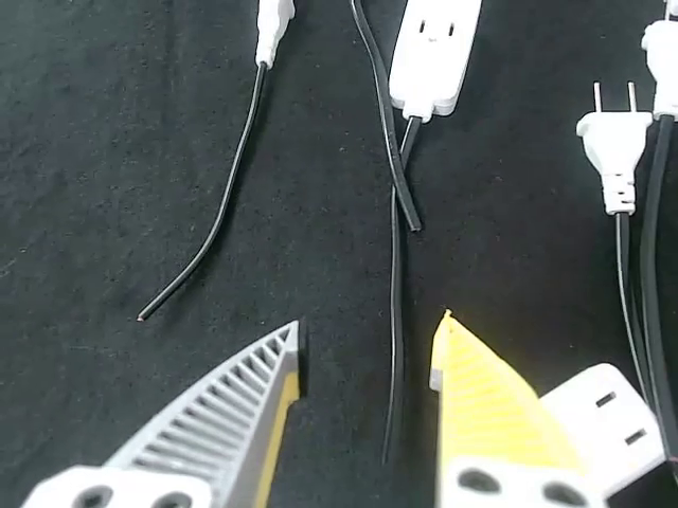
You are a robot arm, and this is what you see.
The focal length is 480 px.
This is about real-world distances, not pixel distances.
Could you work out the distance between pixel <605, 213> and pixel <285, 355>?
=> 14.2cm
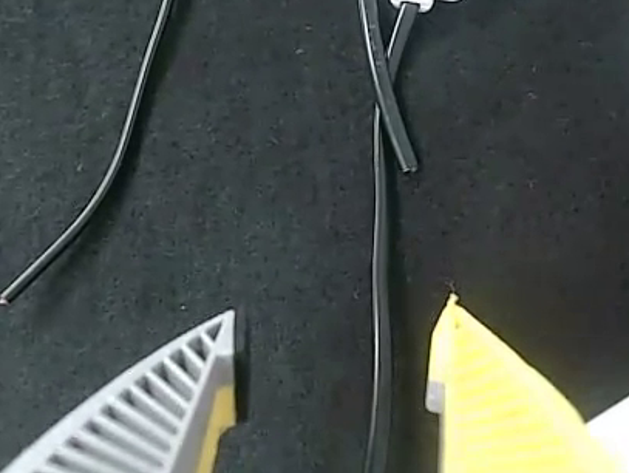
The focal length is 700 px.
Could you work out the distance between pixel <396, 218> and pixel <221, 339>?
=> 8.2cm
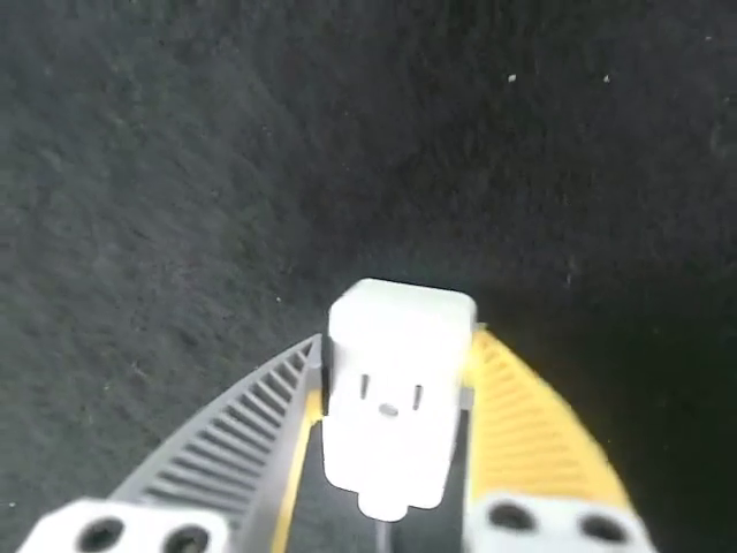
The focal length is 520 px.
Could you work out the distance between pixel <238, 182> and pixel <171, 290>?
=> 3.6cm
